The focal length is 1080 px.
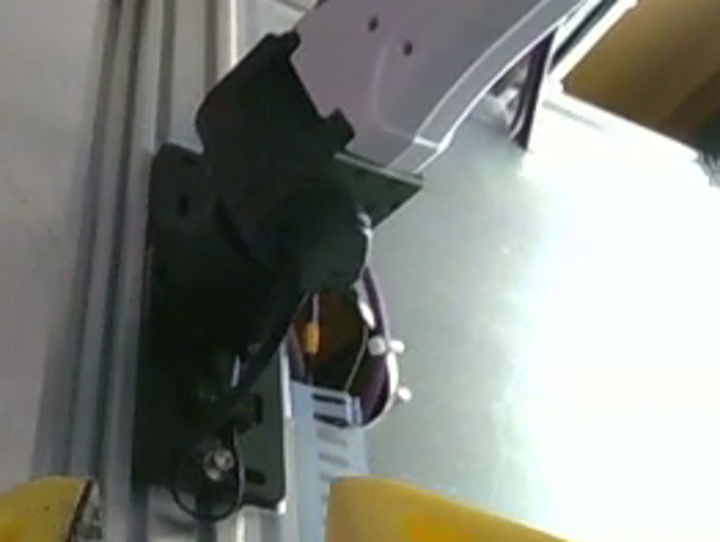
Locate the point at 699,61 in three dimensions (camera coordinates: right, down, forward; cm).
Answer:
(32.7, -20.5, 109.1)

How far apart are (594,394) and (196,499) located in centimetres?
29.2

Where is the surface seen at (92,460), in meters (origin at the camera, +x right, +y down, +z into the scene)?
(-0.110, 0.078, 0.444)

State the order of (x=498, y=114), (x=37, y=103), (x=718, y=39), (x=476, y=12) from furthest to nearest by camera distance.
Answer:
(x=718, y=39), (x=498, y=114), (x=37, y=103), (x=476, y=12)

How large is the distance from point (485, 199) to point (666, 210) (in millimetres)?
197

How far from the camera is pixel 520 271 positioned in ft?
2.308

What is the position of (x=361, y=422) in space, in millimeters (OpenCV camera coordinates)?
(-1, 72, 546)

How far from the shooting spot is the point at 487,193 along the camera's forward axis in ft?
2.432

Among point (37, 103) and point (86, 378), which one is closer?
point (86, 378)

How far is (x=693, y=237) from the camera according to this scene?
2.831ft

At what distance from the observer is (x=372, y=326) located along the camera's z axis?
1.908 feet

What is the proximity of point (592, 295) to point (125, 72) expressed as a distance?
0.332m

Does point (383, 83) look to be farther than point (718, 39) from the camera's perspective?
No

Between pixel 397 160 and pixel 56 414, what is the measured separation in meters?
0.175

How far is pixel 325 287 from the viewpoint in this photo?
1.467ft

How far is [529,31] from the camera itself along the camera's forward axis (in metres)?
0.392

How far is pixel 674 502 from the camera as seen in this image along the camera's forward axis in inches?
25.57

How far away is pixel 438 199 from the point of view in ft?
2.307

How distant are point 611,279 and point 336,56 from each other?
395mm

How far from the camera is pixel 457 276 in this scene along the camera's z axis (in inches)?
26.17

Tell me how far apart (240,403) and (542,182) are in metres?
0.368

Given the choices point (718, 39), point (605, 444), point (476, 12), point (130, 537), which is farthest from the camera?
point (718, 39)

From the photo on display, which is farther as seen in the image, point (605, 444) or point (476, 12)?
point (605, 444)
